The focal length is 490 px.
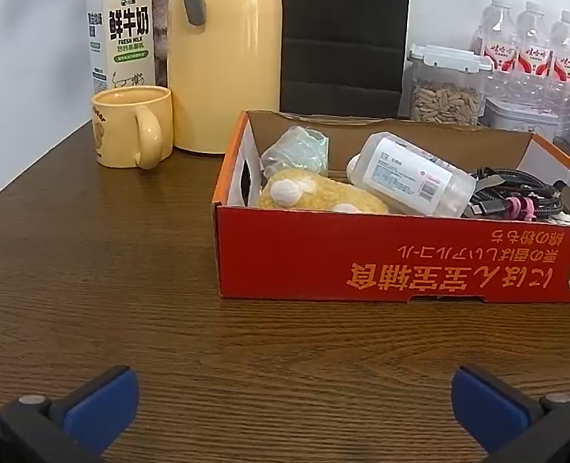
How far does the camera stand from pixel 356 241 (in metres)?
0.309

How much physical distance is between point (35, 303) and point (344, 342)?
21.9 centimetres

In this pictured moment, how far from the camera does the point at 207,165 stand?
21.63 inches

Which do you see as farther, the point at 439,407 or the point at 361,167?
the point at 361,167

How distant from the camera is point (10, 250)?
1.255ft

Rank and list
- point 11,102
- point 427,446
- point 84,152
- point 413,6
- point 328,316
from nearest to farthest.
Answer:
point 427,446 < point 328,316 < point 84,152 < point 413,6 < point 11,102

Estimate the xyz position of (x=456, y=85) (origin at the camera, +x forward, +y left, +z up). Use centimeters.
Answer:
(63.2, -23.5, 20.3)

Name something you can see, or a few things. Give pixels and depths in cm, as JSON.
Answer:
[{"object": "plush", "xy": [320, 197], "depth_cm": 34.0}, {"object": "box", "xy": [417, 270], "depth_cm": 32.0}]

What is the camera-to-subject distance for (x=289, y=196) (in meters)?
0.344

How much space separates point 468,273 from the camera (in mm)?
322

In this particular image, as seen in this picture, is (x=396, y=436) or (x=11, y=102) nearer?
(x=396, y=436)

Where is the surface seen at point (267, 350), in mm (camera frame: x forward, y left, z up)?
(294, 11, -72)

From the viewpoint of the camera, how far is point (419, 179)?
326 millimetres

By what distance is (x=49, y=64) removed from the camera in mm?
788

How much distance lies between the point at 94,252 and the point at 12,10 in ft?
2.135

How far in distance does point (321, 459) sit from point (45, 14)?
0.848 metres

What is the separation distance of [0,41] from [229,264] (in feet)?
2.528

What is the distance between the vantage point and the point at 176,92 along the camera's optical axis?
0.558 metres
